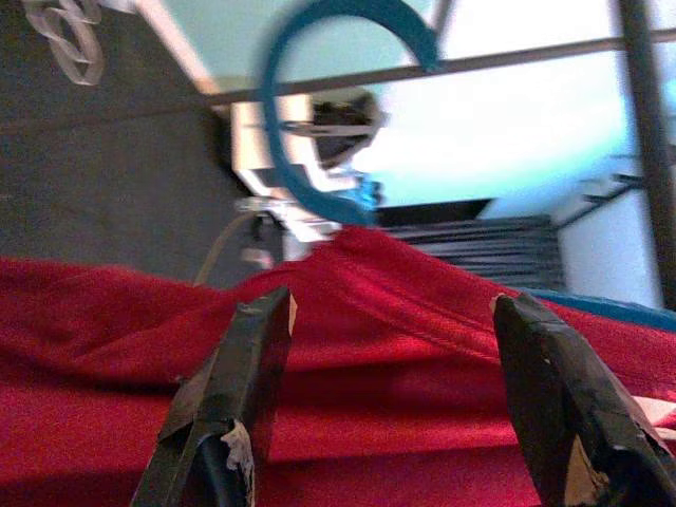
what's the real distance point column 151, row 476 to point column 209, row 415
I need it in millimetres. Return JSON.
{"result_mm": 12}
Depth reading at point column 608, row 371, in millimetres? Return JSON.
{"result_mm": 74}
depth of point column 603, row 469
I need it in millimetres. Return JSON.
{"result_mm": 62}
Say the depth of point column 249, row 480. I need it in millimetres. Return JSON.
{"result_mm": 67}
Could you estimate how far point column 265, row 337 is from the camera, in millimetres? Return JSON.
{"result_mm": 81}
